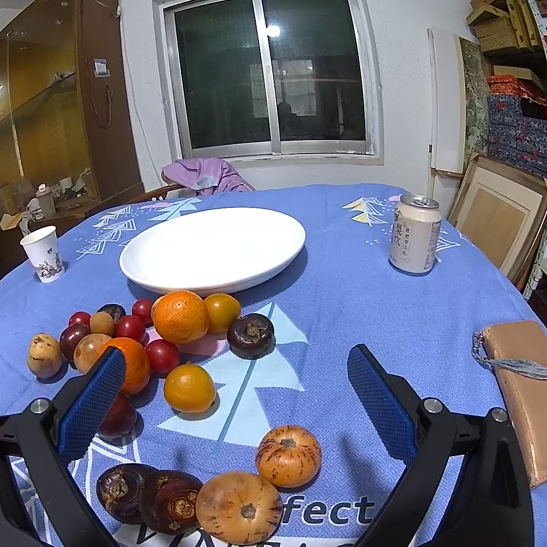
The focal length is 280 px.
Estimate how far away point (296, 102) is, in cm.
130.1
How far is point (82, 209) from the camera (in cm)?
116.3
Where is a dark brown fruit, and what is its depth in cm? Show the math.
Pixel: (251, 335)
Edges: (230, 345), (273, 327)
Size in the image = sqrt((273 - 230)^2 + (345 - 327)^2) = 47 px
Actual size ≈ 4.1 cm
Depth = focal length * actual size / size in the image = 280 * 4.1 / 47 = 24.4 cm
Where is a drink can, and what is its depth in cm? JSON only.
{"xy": [415, 226], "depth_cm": 27.2}
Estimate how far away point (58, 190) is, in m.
1.414
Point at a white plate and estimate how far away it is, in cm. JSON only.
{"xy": [229, 250], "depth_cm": 40.2}
